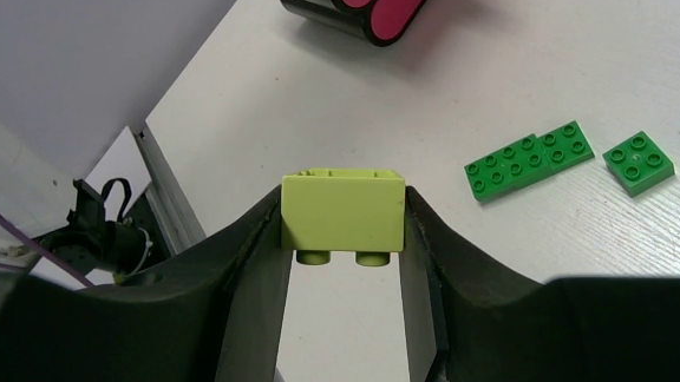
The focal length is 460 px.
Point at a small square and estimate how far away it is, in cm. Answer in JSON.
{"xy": [635, 160], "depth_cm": 31.7}
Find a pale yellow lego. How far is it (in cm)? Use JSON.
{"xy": [334, 208], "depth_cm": 12.3}
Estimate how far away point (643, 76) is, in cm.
35.6
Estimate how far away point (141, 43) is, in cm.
79.1
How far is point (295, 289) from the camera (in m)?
0.462
